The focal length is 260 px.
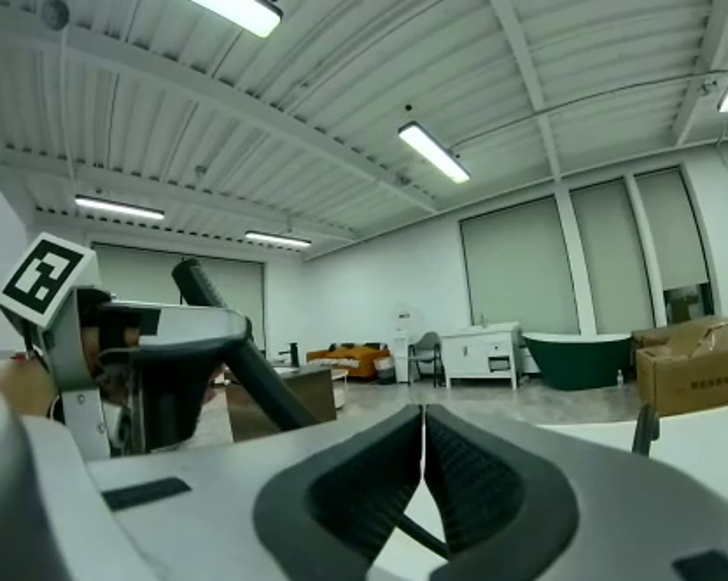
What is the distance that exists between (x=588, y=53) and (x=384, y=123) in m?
1.955

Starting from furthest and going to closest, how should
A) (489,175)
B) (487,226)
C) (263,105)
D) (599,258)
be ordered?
(487,226), (489,175), (599,258), (263,105)

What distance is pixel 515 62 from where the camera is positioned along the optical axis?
4.637ft

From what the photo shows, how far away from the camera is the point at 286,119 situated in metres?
2.140

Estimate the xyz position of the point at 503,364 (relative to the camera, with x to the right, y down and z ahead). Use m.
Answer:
(1.716, 0.977, 2.986)

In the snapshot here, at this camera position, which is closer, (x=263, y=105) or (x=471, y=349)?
(x=263, y=105)

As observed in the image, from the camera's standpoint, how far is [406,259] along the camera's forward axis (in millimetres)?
4639

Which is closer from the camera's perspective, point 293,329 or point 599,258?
point 599,258

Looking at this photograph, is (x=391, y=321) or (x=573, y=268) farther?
(x=391, y=321)

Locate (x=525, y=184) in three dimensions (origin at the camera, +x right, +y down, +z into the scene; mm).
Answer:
(2208, -1478, 3036)

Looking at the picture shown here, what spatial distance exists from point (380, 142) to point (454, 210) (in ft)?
6.514

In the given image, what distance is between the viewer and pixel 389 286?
4.874m

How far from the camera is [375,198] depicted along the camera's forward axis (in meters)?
3.928

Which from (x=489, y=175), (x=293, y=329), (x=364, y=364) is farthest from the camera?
(x=293, y=329)

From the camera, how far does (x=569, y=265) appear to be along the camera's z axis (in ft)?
9.313

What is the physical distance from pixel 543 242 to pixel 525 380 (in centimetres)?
196.8

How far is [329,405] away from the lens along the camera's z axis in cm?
181.9

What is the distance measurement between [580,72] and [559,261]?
7.885ft

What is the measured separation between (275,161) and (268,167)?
15.2 centimetres

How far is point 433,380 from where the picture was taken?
4009 millimetres

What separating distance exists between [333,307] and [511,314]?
3682 millimetres

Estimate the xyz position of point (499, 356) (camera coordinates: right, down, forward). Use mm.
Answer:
(1676, 863, 3010)

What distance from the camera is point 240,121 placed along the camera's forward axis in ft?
7.105
